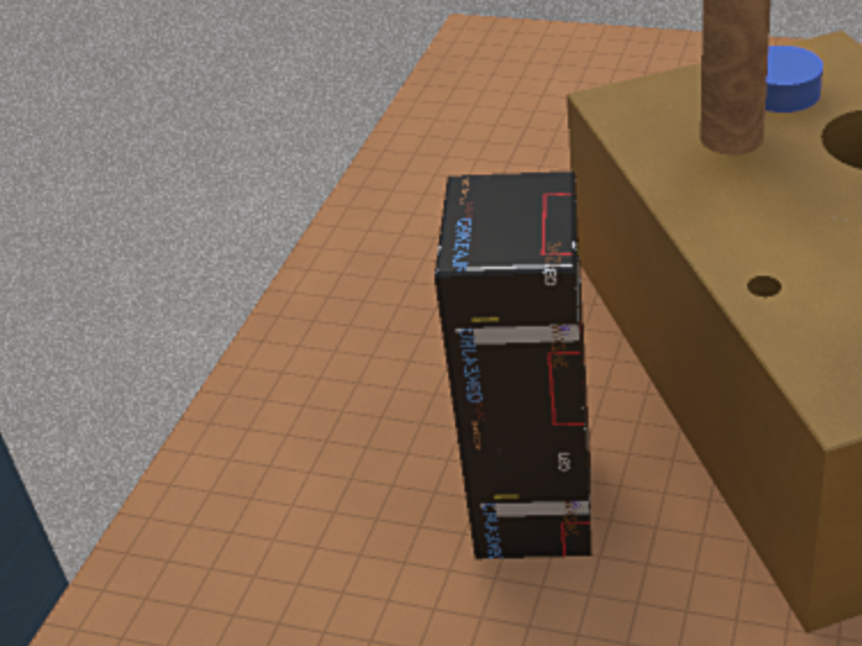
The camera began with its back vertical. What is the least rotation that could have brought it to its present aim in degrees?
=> 40 deg
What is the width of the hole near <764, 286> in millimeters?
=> 8 millimetres
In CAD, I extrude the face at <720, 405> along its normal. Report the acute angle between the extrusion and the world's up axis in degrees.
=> 90 deg
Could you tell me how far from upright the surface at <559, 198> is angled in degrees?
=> 88 deg
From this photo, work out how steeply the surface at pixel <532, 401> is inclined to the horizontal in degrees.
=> 90 deg
